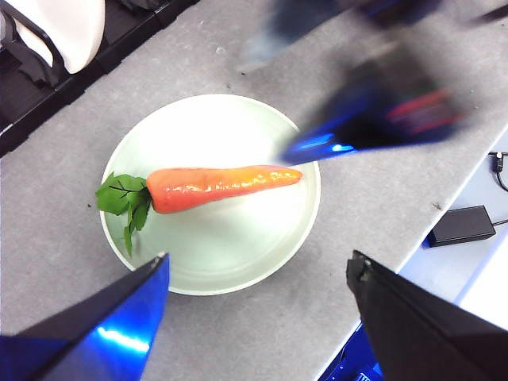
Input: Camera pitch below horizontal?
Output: Around 65 degrees.
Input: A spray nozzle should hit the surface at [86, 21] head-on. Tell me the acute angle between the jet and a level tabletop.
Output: Around 30 degrees.
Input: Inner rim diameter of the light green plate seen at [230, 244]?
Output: Around 19.3 centimetres.
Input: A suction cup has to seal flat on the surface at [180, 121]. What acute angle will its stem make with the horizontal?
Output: Around 48 degrees.
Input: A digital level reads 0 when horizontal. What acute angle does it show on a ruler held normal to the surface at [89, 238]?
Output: Around 90 degrees.
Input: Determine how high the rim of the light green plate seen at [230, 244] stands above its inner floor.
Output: Around 2.1 centimetres.
